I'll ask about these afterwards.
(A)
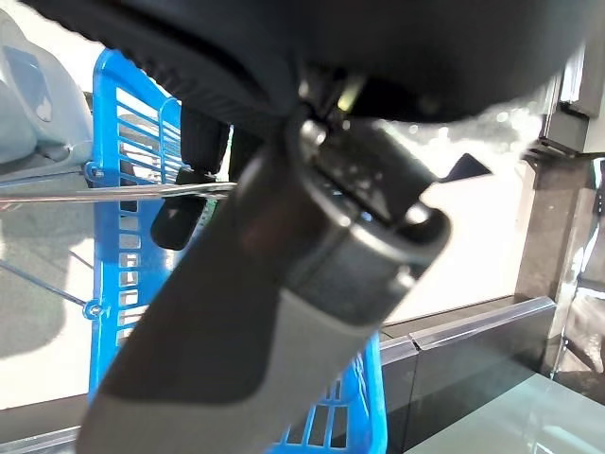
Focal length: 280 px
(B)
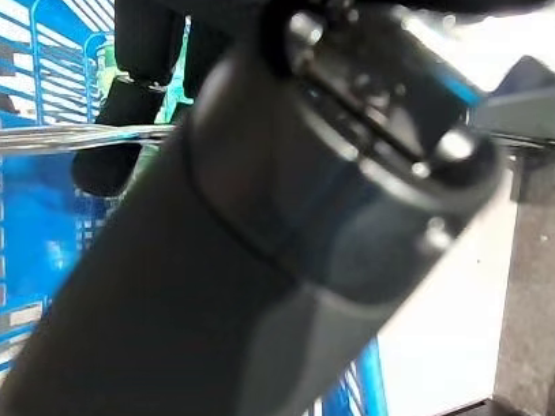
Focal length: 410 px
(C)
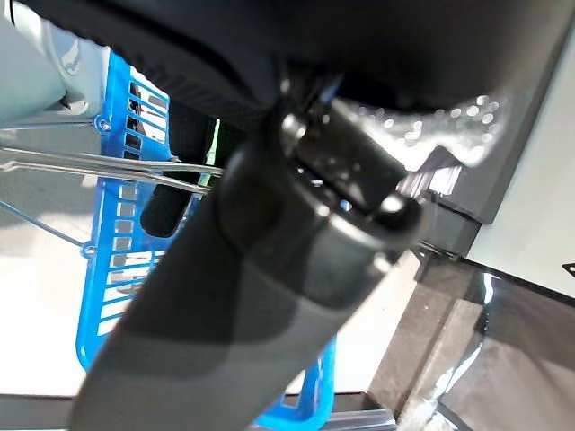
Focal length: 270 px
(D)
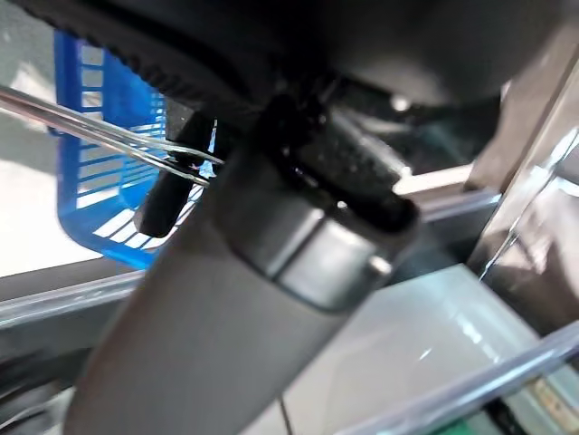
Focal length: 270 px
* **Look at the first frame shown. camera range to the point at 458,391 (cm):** 83.6
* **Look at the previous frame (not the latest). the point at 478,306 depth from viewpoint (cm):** 86.7
